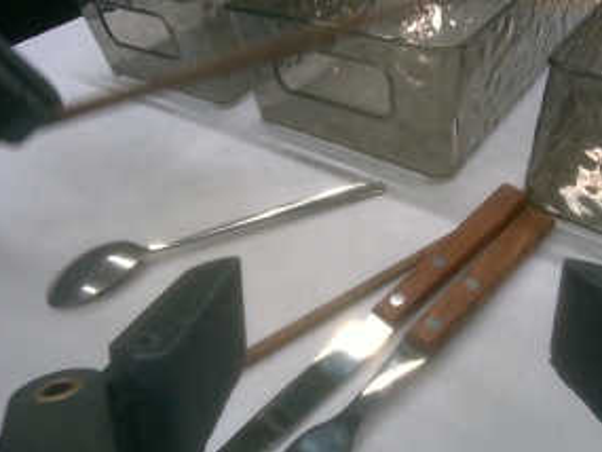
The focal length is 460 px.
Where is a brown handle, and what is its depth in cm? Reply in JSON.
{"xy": [474, 286], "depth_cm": 19.5}
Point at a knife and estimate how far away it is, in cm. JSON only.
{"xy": [358, 341], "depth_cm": 19.4}
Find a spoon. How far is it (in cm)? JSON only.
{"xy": [98, 271], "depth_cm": 23.6}
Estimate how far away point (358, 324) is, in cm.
20.0
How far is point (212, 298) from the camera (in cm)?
8.0
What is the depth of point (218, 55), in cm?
31.4
